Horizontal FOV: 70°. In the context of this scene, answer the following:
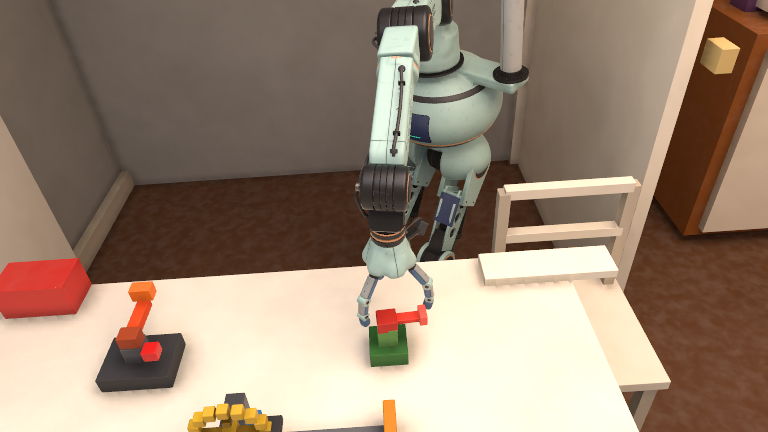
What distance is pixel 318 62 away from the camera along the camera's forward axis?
8.155ft

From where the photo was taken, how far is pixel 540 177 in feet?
8.001

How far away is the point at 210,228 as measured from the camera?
252.8 cm

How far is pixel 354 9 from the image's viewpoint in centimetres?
234.9

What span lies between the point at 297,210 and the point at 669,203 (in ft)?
5.432

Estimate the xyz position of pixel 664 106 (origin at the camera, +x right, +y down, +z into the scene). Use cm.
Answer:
(69.4, -27.1, 135.6)

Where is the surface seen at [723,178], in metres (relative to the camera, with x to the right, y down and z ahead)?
(1.271, -0.140, 2.053)

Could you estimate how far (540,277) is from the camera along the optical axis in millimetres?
1146

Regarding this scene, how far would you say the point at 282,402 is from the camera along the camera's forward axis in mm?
960

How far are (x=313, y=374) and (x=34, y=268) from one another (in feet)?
2.132

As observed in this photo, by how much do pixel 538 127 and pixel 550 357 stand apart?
1599 mm

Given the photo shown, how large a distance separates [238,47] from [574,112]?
145.4 cm

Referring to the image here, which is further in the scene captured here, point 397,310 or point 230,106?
point 230,106

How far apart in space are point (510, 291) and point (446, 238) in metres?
0.536

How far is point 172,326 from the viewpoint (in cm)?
111.2

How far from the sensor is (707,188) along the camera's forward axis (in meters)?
2.119

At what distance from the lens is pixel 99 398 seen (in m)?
0.986

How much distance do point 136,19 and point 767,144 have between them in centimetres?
252.4

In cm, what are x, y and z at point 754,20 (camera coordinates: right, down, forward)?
(124.5, -65.7, 184.3)

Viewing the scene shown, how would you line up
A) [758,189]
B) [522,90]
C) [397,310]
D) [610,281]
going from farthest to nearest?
1. [522,90]
2. [758,189]
3. [610,281]
4. [397,310]

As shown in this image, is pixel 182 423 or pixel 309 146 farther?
pixel 309 146

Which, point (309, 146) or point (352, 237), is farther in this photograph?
point (309, 146)

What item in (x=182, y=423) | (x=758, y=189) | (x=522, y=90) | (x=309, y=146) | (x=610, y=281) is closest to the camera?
(x=182, y=423)
